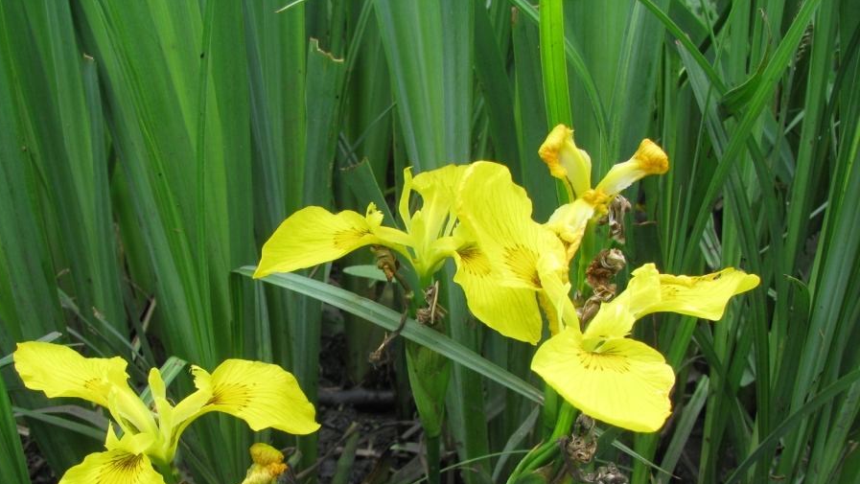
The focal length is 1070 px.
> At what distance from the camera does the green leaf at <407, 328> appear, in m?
0.343 m
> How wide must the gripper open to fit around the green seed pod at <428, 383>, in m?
0.013 m
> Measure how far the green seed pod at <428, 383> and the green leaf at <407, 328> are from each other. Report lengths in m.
0.020 m
